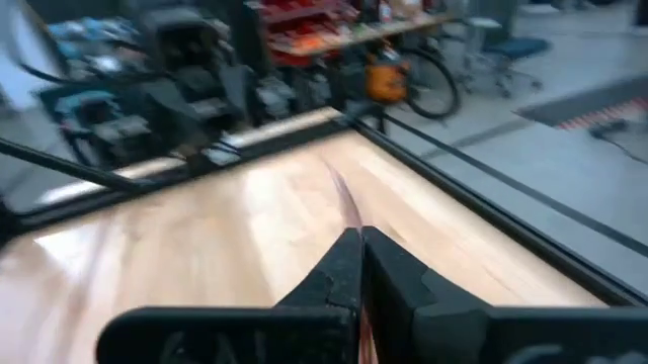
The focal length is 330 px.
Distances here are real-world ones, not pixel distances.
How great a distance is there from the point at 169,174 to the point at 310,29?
3326mm

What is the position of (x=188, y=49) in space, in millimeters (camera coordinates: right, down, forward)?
(-131, -128, 309)

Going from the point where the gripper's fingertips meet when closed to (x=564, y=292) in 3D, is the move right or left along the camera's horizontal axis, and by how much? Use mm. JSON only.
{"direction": "right", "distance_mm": 236}

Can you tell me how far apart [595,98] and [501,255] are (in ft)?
10.11

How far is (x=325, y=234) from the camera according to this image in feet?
1.56

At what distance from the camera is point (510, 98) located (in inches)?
116.30

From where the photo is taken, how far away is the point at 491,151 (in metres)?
2.22

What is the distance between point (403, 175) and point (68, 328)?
0.53 meters

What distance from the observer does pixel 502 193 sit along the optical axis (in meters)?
1.82

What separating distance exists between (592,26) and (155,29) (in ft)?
18.45

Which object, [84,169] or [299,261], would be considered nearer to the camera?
[299,261]

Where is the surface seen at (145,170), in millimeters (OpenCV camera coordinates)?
(-405, -29, 729)

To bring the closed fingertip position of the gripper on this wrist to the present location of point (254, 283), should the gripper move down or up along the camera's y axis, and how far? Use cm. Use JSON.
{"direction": "down", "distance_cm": 11.0}

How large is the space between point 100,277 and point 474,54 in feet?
11.39

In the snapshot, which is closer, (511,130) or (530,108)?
(511,130)

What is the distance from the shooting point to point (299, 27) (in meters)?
3.56

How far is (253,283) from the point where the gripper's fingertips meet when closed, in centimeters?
34.3

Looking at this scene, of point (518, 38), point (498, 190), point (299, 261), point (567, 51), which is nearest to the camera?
point (299, 261)

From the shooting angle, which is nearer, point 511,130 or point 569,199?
point 569,199

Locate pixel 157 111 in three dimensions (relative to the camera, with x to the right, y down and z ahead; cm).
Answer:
(-14.3, -6.1, 27.5)

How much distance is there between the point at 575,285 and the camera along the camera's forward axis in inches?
13.40

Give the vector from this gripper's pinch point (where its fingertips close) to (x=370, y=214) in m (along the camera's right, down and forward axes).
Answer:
(0.056, 0.029, 0.387)

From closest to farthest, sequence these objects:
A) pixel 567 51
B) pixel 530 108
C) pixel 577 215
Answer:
1. pixel 577 215
2. pixel 530 108
3. pixel 567 51

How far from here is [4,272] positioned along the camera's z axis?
52.1cm

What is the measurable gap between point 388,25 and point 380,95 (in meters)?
0.69

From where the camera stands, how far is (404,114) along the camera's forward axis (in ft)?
9.93

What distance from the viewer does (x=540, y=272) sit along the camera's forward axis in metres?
0.36
